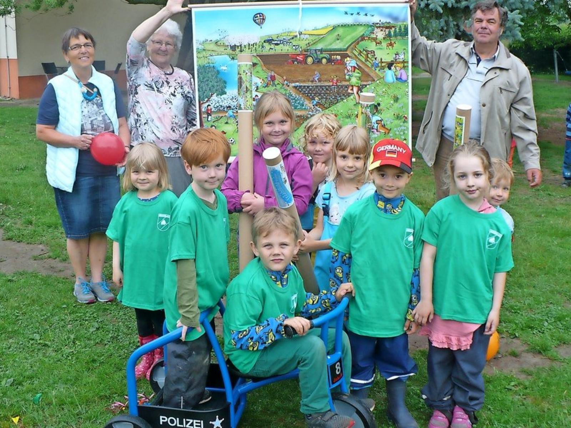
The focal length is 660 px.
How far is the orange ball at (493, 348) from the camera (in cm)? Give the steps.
Endpoints: (496, 331), (491, 359)
Real size ≈ 19.5 cm
Apparent size = √((496 − 491)² + (359 − 331)²) = 28 px
Depth = focal length × real size ÷ apparent size = 660 × 19.5 ÷ 28 = 459.6 cm
